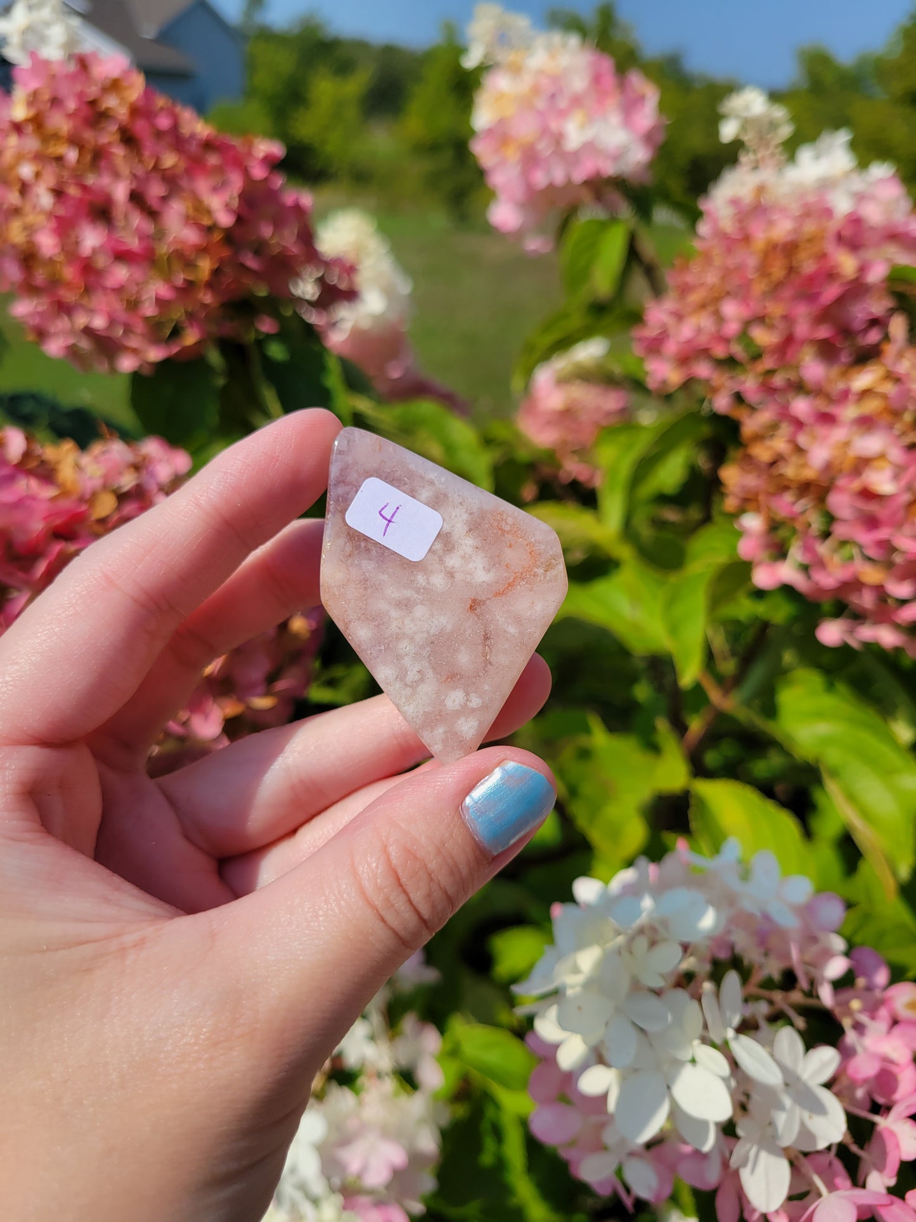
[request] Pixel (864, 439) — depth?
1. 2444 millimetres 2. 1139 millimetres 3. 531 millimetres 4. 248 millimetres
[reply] 3.
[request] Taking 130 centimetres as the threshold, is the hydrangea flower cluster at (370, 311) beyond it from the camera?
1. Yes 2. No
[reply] 2.
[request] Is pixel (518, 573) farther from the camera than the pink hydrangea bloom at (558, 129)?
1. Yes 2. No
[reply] 2.
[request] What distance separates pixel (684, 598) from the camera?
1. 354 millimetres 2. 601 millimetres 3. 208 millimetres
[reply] 2.
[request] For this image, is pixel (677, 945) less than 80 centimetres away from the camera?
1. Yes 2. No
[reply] 1.
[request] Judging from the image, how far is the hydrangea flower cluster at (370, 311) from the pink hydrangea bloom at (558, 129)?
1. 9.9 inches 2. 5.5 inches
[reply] 1.
